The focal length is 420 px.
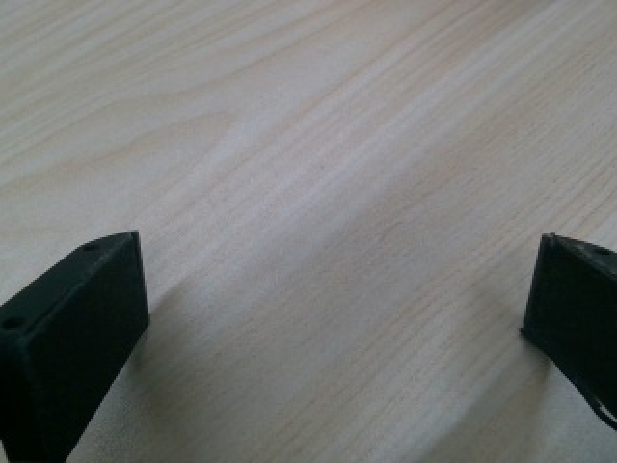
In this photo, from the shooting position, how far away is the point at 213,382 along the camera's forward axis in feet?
0.31

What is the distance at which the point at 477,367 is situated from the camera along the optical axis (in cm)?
9.6

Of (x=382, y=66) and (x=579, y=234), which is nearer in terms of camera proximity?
(x=579, y=234)

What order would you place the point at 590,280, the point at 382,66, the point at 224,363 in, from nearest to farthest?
the point at 590,280, the point at 224,363, the point at 382,66

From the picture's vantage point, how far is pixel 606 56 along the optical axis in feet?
0.46

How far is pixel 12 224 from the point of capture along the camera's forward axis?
0.362 feet

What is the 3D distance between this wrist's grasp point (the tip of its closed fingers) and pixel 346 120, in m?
0.04

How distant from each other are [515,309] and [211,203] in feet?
0.27

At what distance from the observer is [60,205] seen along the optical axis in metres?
0.11

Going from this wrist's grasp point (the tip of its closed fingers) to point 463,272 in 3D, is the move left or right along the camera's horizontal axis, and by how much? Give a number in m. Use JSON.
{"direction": "right", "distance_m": 0.032}

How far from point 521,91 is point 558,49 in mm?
25

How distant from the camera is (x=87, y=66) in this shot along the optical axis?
0.14 meters

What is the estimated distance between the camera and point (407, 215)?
0.369 ft

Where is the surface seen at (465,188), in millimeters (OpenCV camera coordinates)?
(43, -12, 116)

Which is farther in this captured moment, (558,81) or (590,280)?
(558,81)

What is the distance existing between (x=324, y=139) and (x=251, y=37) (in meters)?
0.05

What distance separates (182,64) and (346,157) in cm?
6.4

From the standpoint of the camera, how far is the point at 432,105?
12.9cm

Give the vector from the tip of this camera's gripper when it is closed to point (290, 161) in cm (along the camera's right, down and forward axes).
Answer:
(-1.2, -2.8, 0.6)

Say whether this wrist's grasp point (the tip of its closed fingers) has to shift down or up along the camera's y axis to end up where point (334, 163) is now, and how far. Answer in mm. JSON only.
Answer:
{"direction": "up", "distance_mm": 27}

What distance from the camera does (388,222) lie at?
111mm

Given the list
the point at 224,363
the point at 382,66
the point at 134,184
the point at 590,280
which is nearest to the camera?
the point at 590,280

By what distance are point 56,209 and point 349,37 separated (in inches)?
4.20

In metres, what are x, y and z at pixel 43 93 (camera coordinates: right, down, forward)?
(-0.085, -0.044, 0.131)

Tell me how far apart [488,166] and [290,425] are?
0.285 feet

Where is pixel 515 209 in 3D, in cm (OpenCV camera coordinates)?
(5.6, -0.6, 11.4)

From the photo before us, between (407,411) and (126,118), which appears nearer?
(407,411)
